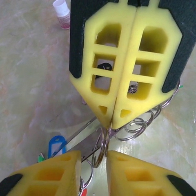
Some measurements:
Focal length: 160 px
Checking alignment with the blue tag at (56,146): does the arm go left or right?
left
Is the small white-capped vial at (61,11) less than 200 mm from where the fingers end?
No
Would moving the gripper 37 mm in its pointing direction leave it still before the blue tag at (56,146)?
Yes
